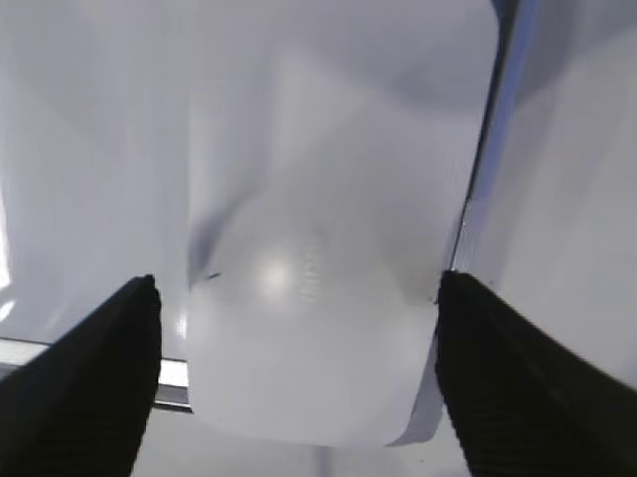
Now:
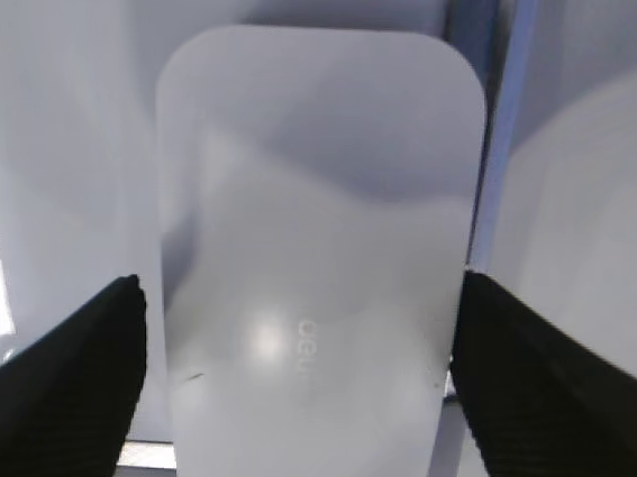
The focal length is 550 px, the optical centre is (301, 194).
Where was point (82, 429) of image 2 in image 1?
on the gripper
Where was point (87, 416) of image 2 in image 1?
on the gripper
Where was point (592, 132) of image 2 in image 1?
[597, 82]
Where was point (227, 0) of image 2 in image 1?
out of view
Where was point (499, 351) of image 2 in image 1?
on the gripper
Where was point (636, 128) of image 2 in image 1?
out of view
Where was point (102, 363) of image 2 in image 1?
on the gripper
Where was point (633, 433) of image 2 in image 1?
on the gripper
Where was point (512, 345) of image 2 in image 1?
on the gripper
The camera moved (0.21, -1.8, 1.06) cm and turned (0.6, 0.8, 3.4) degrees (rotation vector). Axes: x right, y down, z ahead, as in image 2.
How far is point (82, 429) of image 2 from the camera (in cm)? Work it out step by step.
Match in image 1: it moves with the camera, so can't triangulate
Depth: about 8.9 cm
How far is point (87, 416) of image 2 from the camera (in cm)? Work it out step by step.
Match in image 1: it moves with the camera, so can't triangulate
Depth: about 9.0 cm
